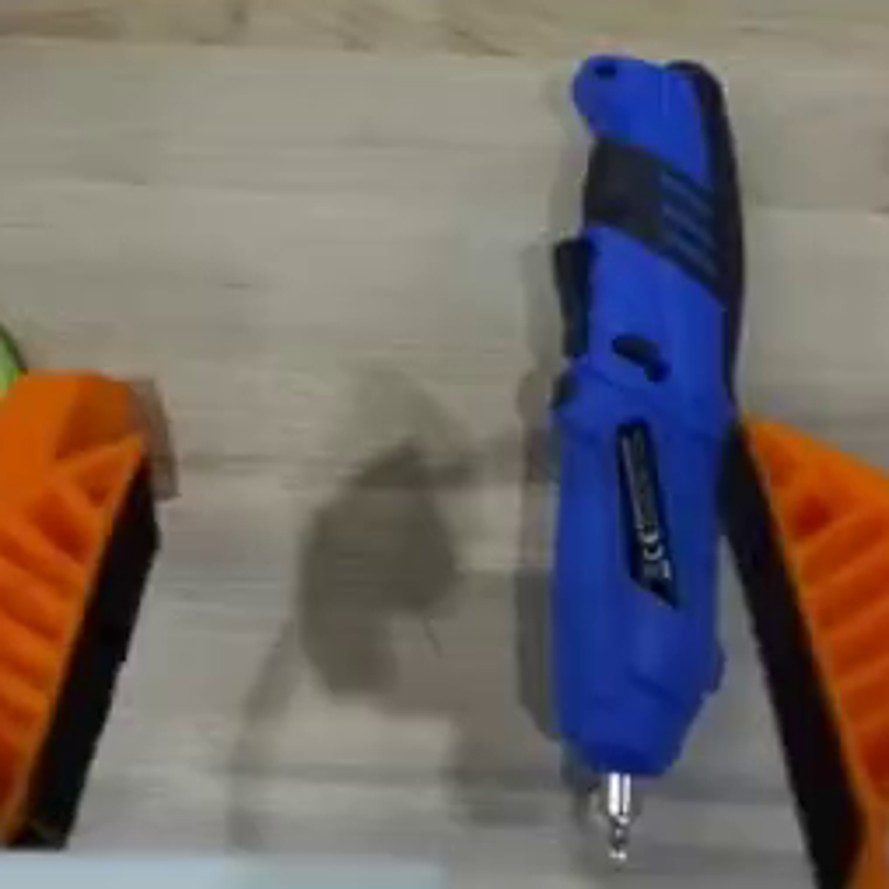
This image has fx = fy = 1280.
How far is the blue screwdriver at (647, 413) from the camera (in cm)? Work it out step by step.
Physical size ≈ 20.0 cm
Edge pixels: (643, 779), (651, 65)
Size in pixels = √((651 - 643)² + (779 - 65)²) = 714 px
Distance from the camera = focal length · physical size / size in pixels = 1280 · 20.0 / 714 = 35.9 cm
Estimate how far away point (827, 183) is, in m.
0.398
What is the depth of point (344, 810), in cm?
38.6
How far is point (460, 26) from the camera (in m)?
0.408
